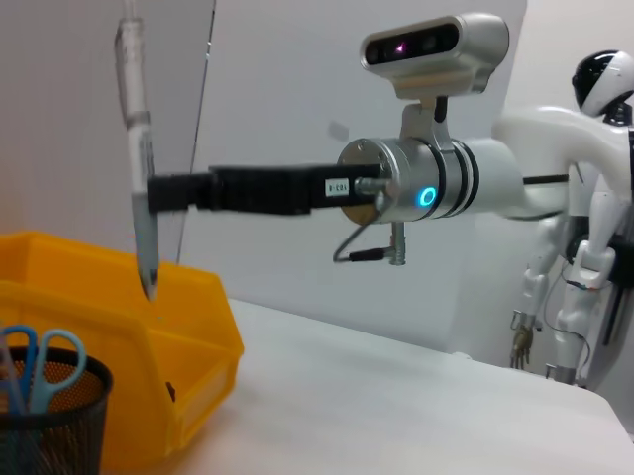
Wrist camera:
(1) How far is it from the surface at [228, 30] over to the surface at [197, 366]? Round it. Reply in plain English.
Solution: I get 48 centimetres.
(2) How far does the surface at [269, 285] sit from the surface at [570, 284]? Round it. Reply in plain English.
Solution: roughly 120 centimetres
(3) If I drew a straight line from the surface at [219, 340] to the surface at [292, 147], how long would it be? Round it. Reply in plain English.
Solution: roughly 37 centimetres
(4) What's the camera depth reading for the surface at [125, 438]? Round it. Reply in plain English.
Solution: It's 41 centimetres away.
